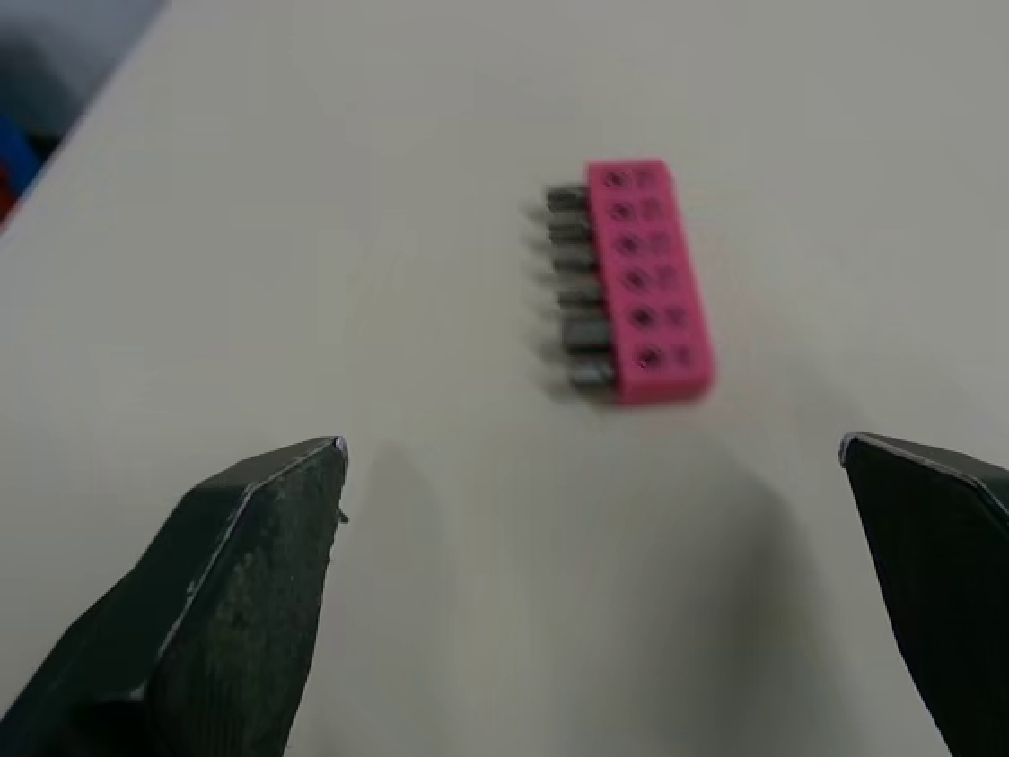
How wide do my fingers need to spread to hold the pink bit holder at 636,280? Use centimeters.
2.6 centimetres

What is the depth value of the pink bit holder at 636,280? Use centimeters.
13.2 centimetres

